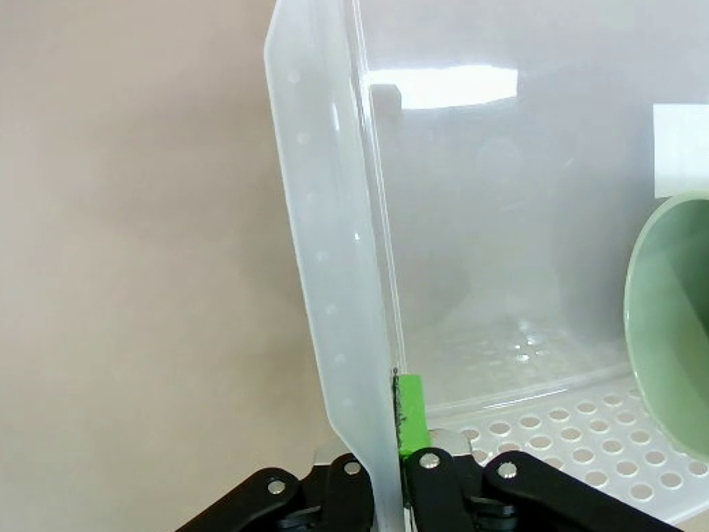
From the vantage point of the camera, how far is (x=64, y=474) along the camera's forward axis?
23.1 centimetres

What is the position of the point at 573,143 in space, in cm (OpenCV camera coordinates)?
(8.4, -4.7, 17.3)

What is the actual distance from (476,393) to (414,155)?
106 millimetres

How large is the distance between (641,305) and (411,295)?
0.095 metres

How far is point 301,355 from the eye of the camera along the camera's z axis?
0.199m

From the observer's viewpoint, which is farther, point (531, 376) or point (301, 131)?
point (531, 376)

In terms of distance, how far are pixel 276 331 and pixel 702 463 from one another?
180mm

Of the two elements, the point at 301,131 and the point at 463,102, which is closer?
the point at 301,131

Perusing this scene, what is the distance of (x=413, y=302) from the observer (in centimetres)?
19.2

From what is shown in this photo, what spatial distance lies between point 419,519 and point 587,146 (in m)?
0.151

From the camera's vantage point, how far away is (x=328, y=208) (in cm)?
9.0

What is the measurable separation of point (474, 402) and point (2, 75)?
0.258 metres

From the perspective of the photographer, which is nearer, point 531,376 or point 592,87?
point 592,87

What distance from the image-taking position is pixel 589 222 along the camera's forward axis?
0.183 m

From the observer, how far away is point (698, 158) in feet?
0.569

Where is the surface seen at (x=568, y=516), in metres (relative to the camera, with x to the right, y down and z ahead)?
(0.040, 0.047, 0.078)

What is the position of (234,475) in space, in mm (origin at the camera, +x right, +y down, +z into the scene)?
(-59, 102, 221)

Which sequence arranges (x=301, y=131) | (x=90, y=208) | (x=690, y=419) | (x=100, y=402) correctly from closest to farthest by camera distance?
(x=301, y=131) → (x=690, y=419) → (x=90, y=208) → (x=100, y=402)

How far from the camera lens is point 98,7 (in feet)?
0.524

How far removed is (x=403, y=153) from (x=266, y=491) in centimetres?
12.5

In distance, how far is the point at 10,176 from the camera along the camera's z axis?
7.16 inches

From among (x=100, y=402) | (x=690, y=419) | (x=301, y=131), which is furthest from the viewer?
(x=100, y=402)

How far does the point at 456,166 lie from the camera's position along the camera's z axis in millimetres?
176
